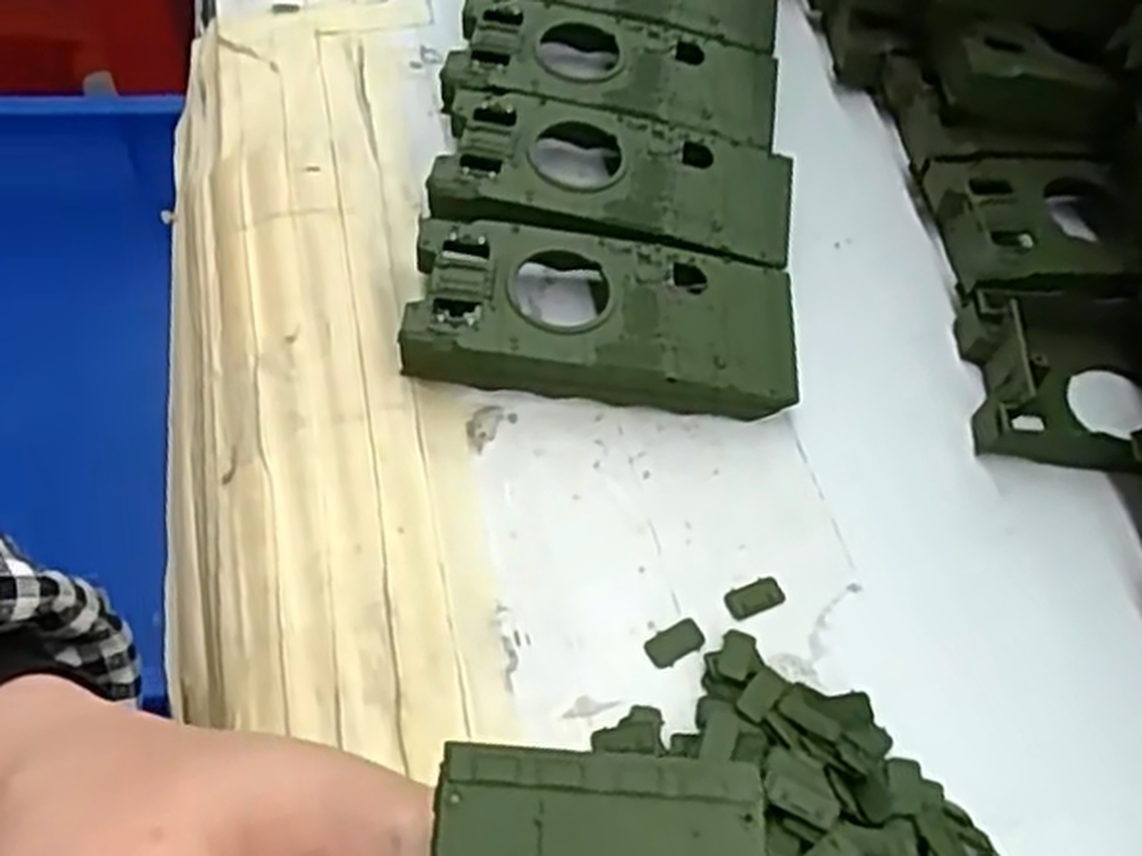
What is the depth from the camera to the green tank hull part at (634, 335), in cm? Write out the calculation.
Opposite edges: (406, 308), (796, 355)
True span parallel to the image plane ≈ 10.7 cm
Span in pixels = √((796 - 406)² + (355 - 308)²) = 393 px
Focal length ≈ 1110 px
Depth = focal length · true span / span in pixels = 1110 · 10.7 / 393 = 30.2 cm
